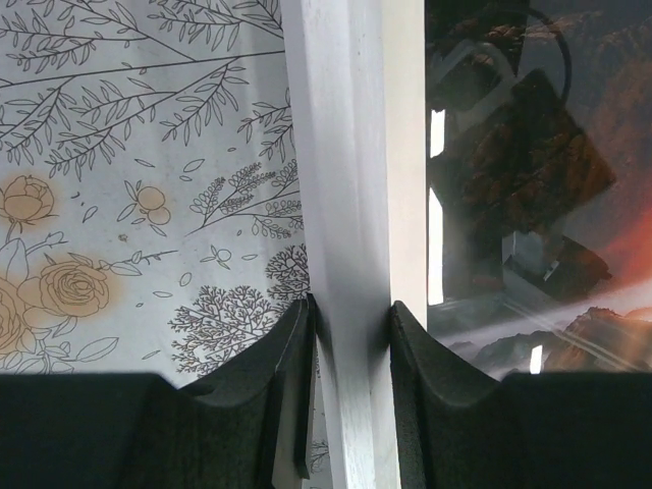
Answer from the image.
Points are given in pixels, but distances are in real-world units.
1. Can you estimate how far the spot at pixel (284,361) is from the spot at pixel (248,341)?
about 12.5 centimetres
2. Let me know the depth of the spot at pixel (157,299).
about 19.6 centimetres
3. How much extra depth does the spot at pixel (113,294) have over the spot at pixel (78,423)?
about 16.0 centimetres
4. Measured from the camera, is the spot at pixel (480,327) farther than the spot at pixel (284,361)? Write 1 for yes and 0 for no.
1
